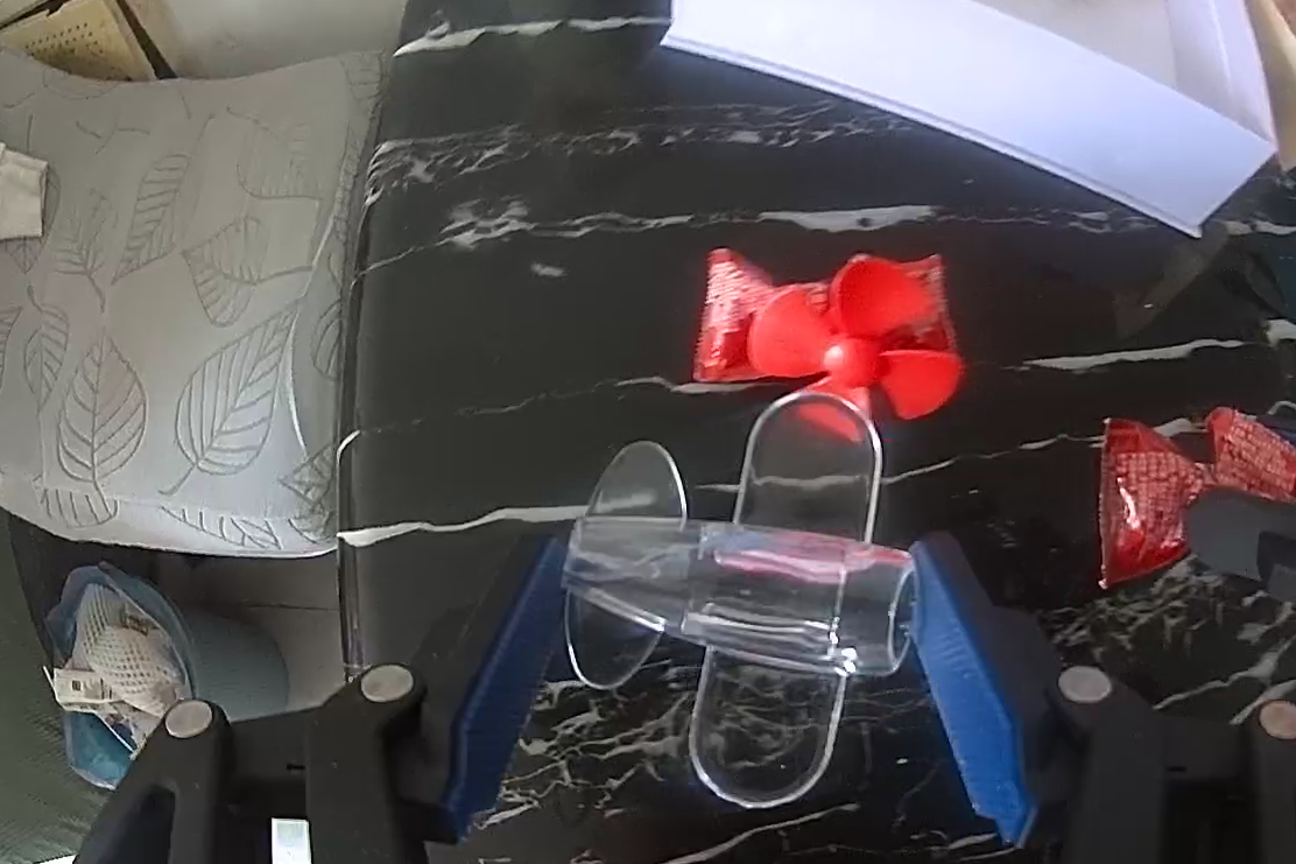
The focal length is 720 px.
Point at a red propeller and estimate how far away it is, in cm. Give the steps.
Pixel: (875, 301)
Endpoints: (772, 297), (962, 368)
Span in pixels = sqrt((962 - 772)^2 + (368 - 297)^2) = 203 px
Actual span: about 5.2 cm
Depth = focal length * actual span / span in pixels = 720 * 5.2 / 203 = 18.4 cm
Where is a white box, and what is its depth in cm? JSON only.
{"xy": [1134, 91], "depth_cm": 19.3}
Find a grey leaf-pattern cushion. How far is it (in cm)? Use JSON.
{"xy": [136, 374], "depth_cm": 43.8}
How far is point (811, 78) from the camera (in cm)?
24.2
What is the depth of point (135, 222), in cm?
48.1
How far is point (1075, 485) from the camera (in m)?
0.196
